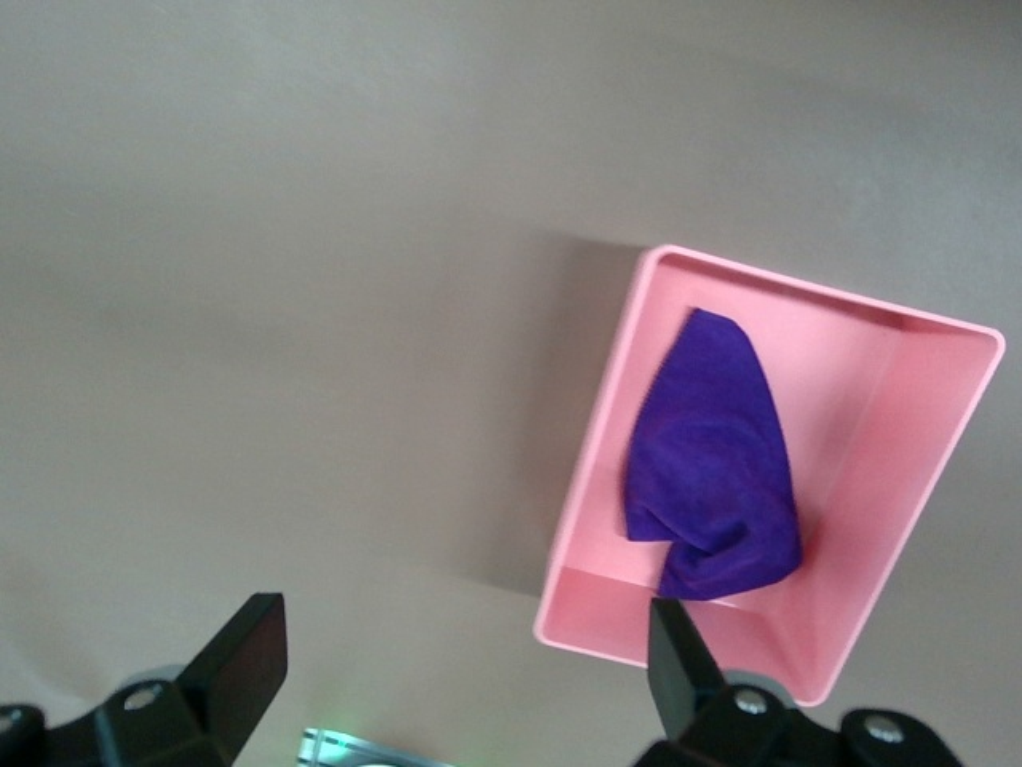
**Question:** From this photo, how wide is the cloth, in m?
**Answer:** About 0.132 meters.

**Question:** How far is the cloth at pixel (711,465) from the pink bin at pixel (895,465), in m?
**Answer:** About 0.135 meters.

**Question:** How long is the cloth, as best you can tell, in m?
**Answer:** About 0.247 meters.

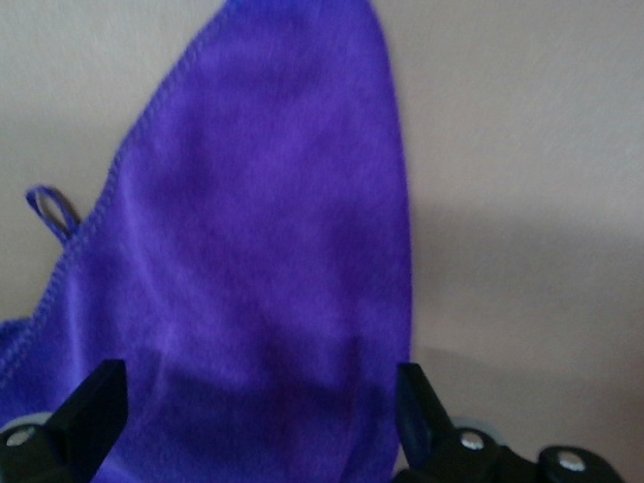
**Question:** How far is the small loop tag at pixel (52,211) from the cloth at pixel (257,274), in m?
**Answer:** About 0.082 meters.

**Question:** How long is the small loop tag, as best you can tell, in m?
**Answer:** About 0.022 meters.

